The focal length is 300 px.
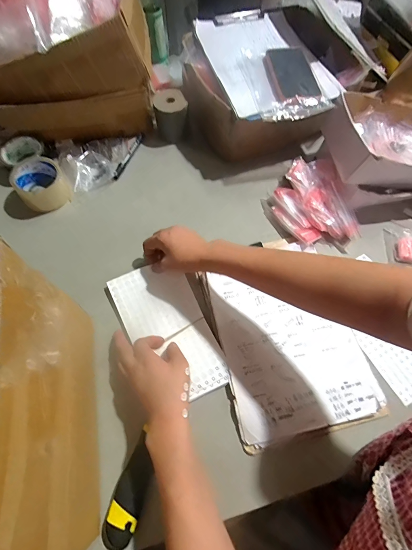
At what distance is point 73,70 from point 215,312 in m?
0.484

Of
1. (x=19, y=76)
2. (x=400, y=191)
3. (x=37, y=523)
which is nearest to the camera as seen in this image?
(x=37, y=523)

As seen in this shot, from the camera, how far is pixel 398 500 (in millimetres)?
243

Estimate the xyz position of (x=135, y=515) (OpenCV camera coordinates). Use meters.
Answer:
(-0.091, 0.310, 0.381)

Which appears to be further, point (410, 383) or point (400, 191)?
point (400, 191)

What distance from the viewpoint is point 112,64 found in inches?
20.37

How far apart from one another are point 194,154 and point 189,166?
0.183 feet

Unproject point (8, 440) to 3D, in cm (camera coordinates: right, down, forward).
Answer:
(-15.4, 12.8, 23.0)

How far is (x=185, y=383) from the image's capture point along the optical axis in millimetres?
379

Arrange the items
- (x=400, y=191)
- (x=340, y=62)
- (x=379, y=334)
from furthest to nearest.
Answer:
(x=340, y=62) > (x=400, y=191) > (x=379, y=334)

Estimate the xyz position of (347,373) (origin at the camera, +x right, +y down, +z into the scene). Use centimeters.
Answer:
(22.3, 15.5, 46.5)

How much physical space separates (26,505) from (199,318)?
1.017 feet

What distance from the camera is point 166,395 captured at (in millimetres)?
369

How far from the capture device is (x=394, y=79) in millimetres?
754

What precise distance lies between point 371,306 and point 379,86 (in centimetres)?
77.9

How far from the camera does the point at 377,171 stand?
1.776 feet

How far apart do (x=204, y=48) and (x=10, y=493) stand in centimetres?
76.2

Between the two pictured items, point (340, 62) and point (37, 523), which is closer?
point (37, 523)

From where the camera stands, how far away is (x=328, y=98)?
546 mm

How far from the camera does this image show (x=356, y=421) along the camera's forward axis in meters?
0.435

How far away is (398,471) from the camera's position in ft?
0.887

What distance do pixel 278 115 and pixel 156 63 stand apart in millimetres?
425

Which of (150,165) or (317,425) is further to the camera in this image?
(150,165)
